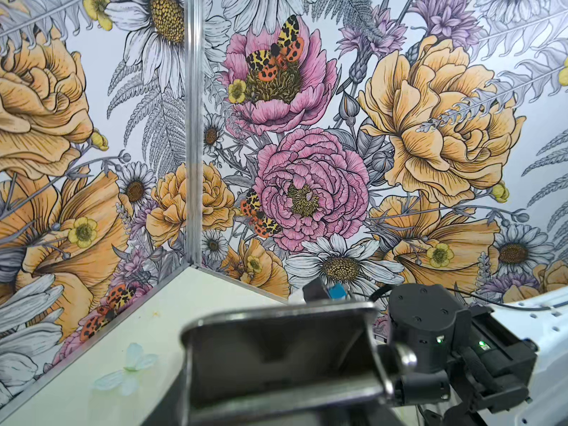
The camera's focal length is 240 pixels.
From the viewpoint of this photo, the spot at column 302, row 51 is 578 mm away.
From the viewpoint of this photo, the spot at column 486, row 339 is 282 mm away.
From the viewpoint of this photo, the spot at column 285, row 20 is 567 mm away.
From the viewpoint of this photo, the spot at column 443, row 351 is 246 mm away.
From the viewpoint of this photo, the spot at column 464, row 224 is 595 mm away.
